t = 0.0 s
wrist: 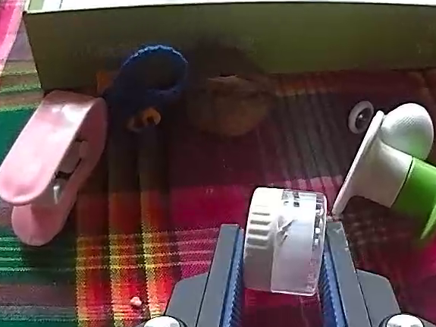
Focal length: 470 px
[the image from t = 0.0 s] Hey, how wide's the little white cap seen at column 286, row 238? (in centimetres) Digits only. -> 1.8
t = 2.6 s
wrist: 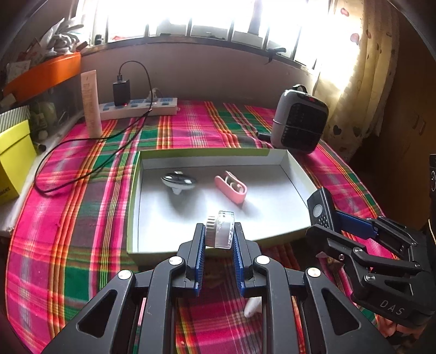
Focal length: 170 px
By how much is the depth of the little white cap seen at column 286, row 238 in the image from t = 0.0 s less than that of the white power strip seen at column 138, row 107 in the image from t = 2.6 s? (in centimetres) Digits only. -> 24.4
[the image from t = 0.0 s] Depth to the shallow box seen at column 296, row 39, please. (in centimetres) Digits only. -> 16.9
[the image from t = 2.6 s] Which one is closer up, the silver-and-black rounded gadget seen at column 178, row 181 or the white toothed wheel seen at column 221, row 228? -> white toothed wheel
